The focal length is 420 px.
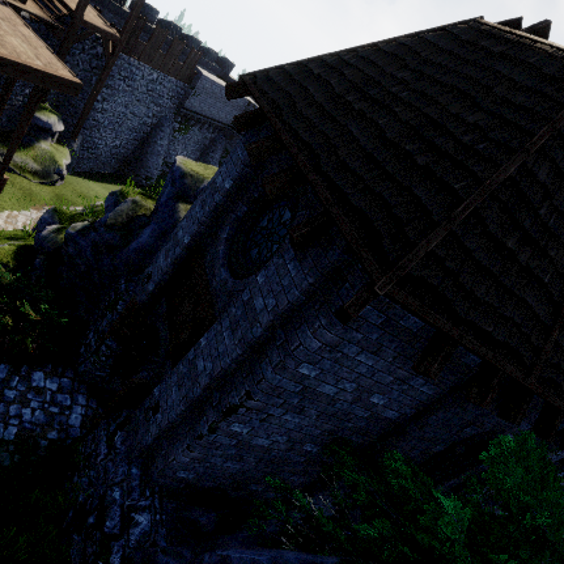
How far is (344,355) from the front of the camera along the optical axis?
5.56 meters

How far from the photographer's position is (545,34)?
24.5ft

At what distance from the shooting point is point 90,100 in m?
23.3

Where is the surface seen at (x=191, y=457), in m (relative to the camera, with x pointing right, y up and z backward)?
(-1.44, -2.80, -6.26)

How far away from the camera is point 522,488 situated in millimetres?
4790

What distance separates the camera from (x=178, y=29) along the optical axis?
32159mm

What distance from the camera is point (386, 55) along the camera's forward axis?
8.05m

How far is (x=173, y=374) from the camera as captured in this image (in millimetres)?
7027

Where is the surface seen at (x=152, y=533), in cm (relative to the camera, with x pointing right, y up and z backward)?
(-205, -400, -604)

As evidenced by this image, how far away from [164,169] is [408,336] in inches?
1363

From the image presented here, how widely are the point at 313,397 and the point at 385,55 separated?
608cm

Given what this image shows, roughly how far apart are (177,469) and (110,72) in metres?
25.0

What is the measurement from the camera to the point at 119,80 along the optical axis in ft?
84.3

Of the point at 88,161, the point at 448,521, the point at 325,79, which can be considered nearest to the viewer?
the point at 448,521

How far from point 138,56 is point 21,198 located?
11.9m

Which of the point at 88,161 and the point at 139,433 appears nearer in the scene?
the point at 139,433

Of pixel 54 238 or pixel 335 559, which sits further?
pixel 54 238

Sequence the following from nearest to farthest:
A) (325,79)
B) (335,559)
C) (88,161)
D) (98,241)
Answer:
1. (335,559)
2. (325,79)
3. (98,241)
4. (88,161)

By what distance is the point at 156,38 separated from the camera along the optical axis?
84.1ft

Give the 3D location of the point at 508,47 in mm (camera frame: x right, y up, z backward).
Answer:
(3233, 3322, -6908)

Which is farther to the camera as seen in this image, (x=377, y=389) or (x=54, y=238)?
(x=54, y=238)

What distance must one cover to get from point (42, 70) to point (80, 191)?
10.1 m

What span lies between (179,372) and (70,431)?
3.86 meters
